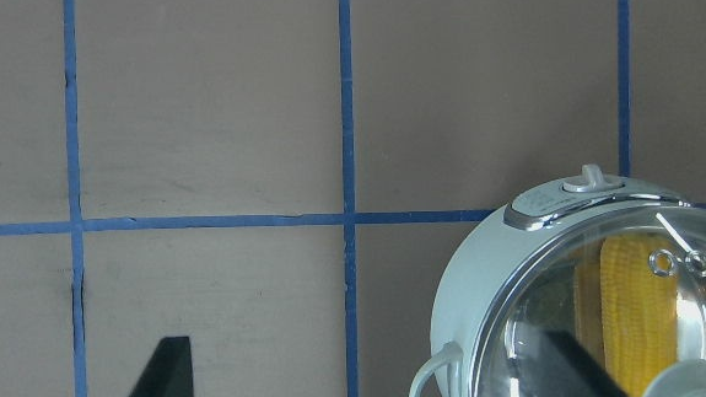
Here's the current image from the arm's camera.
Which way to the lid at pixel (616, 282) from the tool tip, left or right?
right
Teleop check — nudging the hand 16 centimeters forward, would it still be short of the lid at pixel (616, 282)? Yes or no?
yes
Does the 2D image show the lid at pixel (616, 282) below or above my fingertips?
above
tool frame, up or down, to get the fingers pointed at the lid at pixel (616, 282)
down
